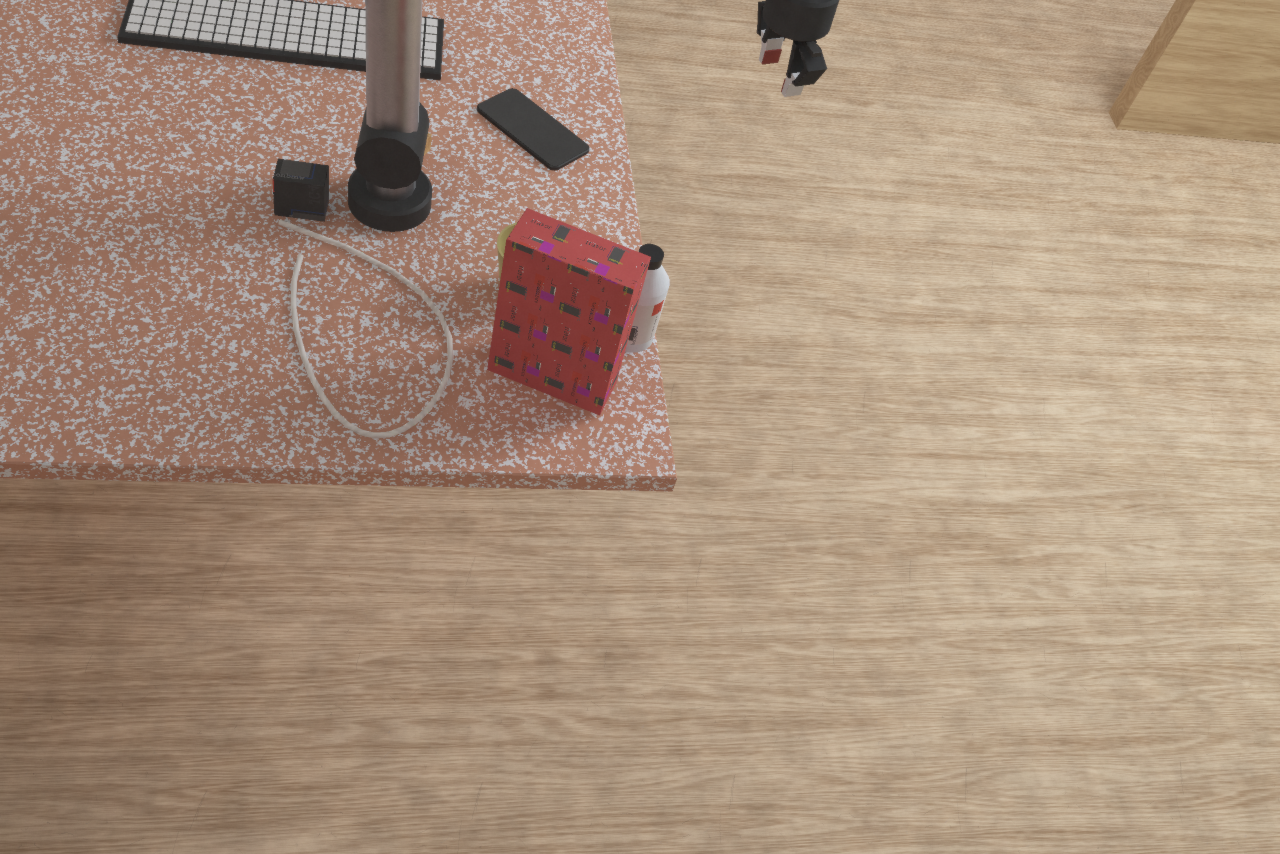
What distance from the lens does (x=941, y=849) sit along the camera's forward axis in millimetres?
1881

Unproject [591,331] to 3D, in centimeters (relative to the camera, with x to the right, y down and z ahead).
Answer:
(-5.3, -10.5, 138.0)

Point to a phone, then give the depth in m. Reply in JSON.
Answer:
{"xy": [533, 129], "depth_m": 1.757}

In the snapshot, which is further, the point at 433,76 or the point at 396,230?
the point at 433,76

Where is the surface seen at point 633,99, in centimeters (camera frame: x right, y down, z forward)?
(-1.5, -73.4, 282.4)

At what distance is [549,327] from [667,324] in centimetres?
104.1

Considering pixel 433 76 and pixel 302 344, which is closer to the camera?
pixel 302 344

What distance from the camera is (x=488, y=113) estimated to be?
1759 mm

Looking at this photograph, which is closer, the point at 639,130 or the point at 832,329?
the point at 832,329

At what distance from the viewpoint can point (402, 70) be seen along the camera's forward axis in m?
1.43

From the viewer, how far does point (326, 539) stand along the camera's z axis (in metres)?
2.00

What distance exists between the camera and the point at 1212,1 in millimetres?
2829

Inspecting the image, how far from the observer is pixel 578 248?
1334mm

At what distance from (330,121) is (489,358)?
0.47 m

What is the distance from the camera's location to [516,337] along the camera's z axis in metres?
1.43

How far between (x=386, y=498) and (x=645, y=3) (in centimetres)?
157.3

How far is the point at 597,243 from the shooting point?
4.411 ft

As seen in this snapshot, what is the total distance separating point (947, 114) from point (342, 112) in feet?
5.77

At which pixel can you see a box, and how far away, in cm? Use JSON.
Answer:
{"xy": [565, 310], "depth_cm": 137.0}
